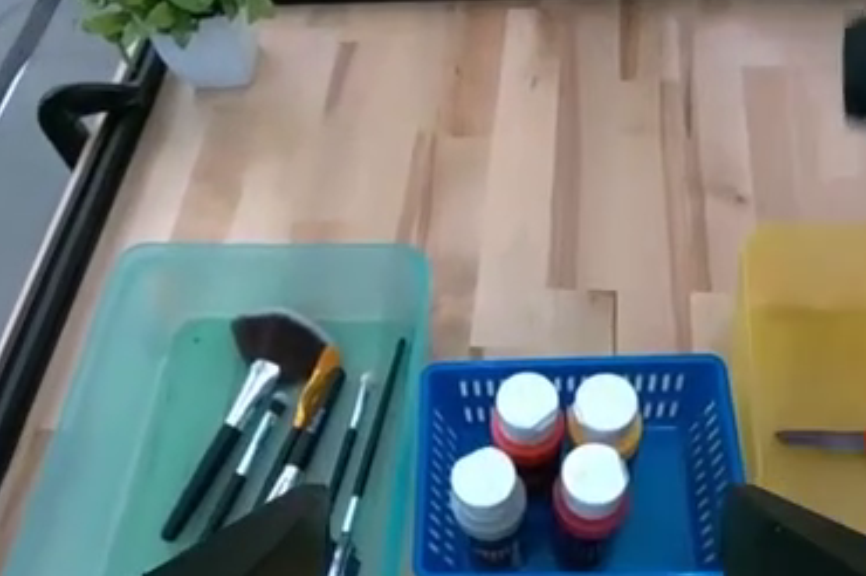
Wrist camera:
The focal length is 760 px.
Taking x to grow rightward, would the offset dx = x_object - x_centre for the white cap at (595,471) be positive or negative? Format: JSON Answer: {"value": "positive"}
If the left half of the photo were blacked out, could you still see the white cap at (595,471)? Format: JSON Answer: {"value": "yes"}
